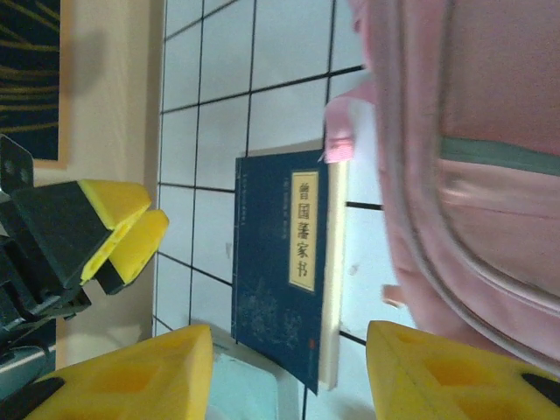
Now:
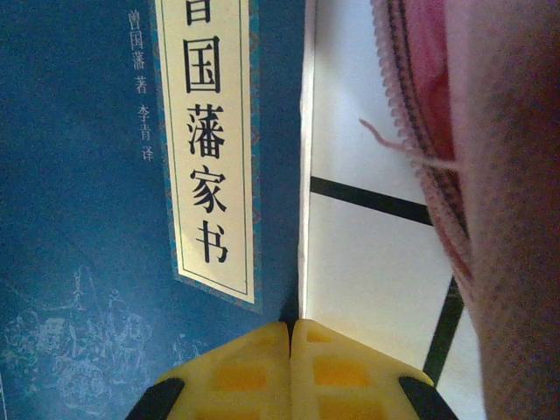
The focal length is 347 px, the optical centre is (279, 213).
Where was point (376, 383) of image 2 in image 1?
on the gripper
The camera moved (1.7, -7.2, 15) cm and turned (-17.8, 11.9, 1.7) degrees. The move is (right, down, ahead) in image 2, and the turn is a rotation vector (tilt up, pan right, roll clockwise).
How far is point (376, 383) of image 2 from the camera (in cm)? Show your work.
Same point in image 1: it moves with the camera, so can't triangulate
Depth ≈ 6.1 cm
